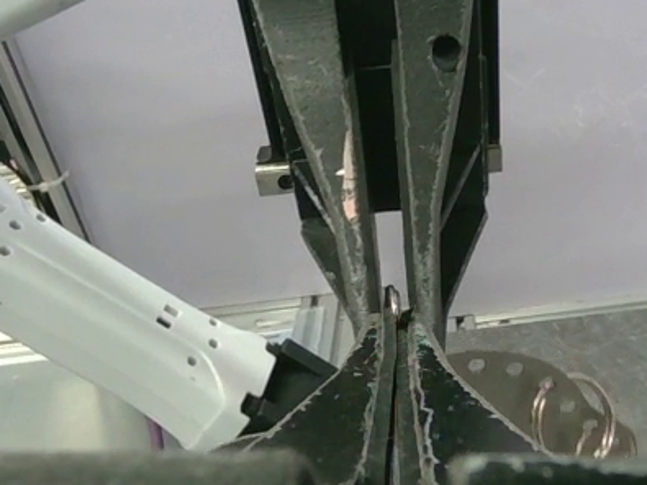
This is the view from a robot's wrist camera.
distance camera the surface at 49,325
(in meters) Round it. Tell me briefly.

The surface at 49,325 lies at roughly 0.38 meters from the camera.

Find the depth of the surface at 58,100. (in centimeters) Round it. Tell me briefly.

Seen from the camera, the surface at 58,100 lies at a depth of 67 centimeters.

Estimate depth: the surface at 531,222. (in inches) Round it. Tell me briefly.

The estimated depth of the surface at 531,222 from the camera is 27 inches.

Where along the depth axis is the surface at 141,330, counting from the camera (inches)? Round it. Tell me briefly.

From the lens, the surface at 141,330 is about 15 inches away.

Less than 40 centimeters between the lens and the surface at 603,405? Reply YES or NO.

NO

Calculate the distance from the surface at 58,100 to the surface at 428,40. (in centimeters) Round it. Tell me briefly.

The distance from the surface at 58,100 to the surface at 428,40 is 58 centimeters.

